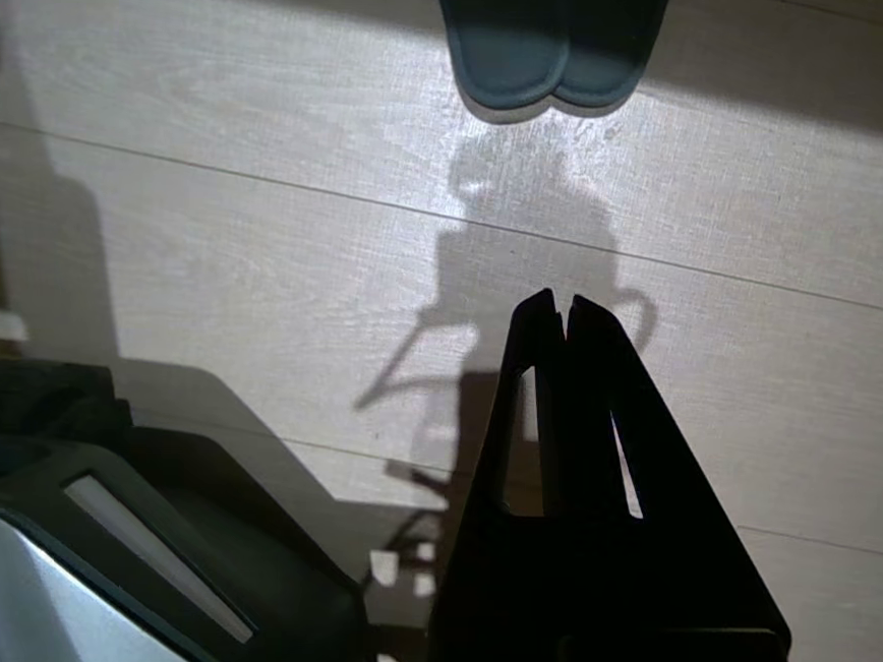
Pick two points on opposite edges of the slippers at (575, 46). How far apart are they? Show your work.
Real size ≈ 13.9 cm
Edges: (448, 46), (653, 46)
Apparent size = 653 - 448 = 205 px
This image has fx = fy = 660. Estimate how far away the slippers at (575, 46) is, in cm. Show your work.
Distance from the camera = focal length * real size / apparent size = 660 * 13.9 / 205 = 44.8 cm
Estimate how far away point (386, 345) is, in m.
0.505
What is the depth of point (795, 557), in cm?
54.3
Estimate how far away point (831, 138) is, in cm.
47.6
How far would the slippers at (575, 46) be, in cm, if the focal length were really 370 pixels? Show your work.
Distance from the camera = focal length * real size / apparent size = 370 * 13.9 / 205 = 25.1 cm
